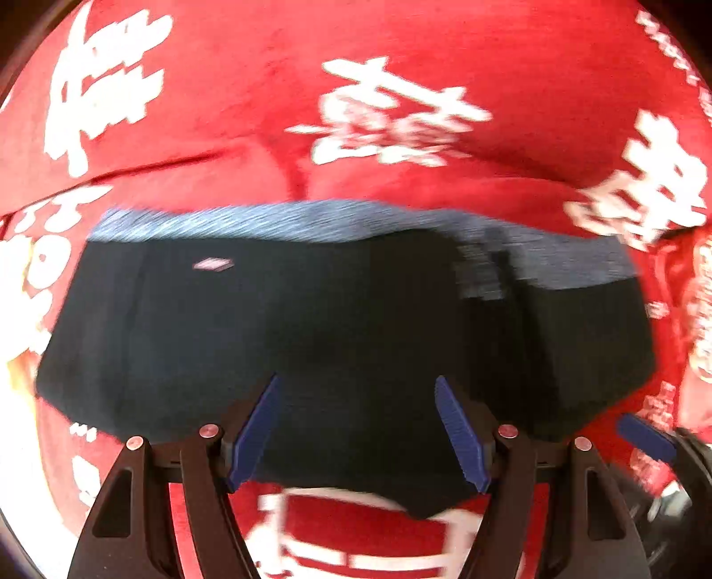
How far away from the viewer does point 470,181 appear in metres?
0.25

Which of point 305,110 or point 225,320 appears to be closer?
point 225,320

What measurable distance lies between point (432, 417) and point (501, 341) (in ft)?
0.25

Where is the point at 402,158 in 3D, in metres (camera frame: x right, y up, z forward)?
(0.046, 0.155, 0.265)

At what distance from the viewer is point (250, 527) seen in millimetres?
138

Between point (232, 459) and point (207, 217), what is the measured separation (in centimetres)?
15.8

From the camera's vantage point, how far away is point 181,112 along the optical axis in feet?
0.55

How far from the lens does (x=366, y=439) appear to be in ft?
0.50

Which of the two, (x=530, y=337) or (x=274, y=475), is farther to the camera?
(x=530, y=337)

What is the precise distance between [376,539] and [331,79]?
1.193 feet

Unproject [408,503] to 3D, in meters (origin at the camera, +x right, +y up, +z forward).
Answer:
(0.033, -0.134, 0.145)

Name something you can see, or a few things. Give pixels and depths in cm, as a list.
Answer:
- dark navy pants (337,321): 17.6 cm
- lighter blue ribbed waistband (276,223): 17.9 cm

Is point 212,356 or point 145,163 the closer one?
point 212,356

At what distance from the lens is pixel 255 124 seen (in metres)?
0.21

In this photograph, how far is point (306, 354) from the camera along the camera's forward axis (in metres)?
0.17

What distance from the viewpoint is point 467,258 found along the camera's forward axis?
7.60 inches

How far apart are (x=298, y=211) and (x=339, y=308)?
74 millimetres

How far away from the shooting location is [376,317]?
0.18 metres
